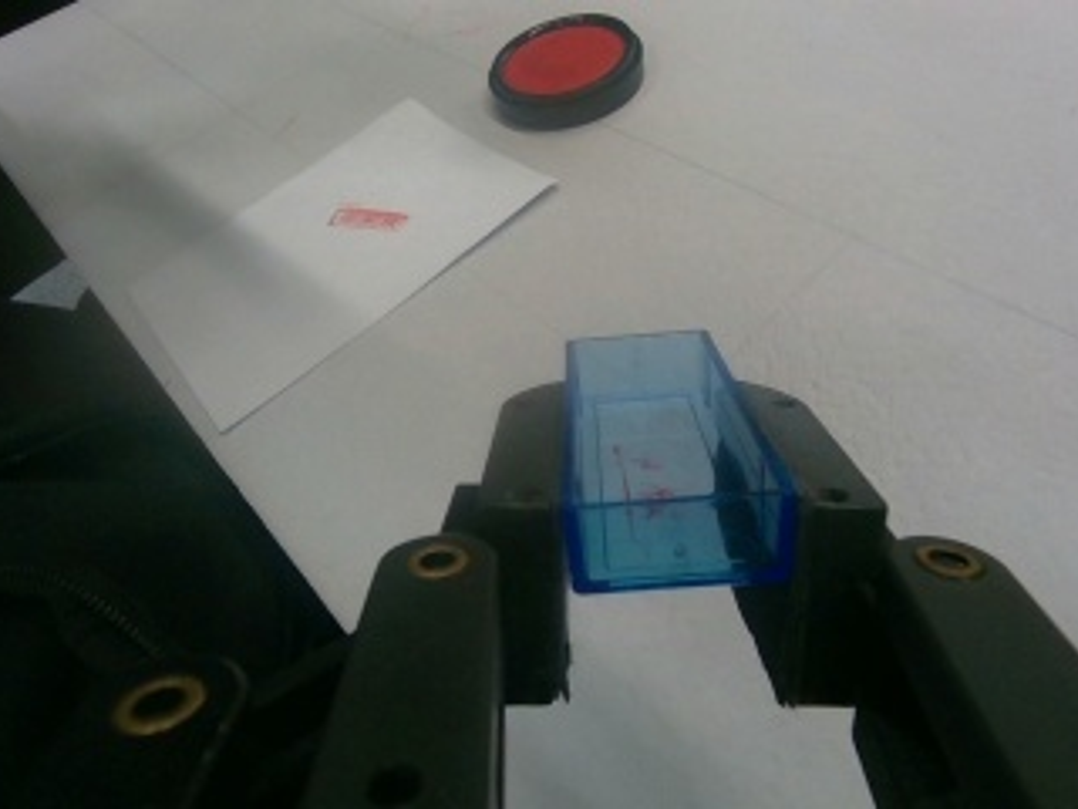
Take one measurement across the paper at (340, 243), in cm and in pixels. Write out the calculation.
Real size: about 15.0 cm
Opposite edges: (175, 361), (480, 145)
Size in pixels = sqrt((480 - 175)^2 + (361 - 145)^2) = 374 px
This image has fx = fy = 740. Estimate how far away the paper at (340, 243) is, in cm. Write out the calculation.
Depth = focal length * real size / size in pixels = 740 * 15.0 / 374 = 29.7 cm
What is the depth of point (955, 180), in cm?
25.1
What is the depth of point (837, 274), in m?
0.24
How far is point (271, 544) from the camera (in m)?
0.24
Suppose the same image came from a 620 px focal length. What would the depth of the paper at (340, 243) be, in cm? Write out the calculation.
Depth = focal length * real size / size in pixels = 620 * 15.0 / 374 = 24.9 cm
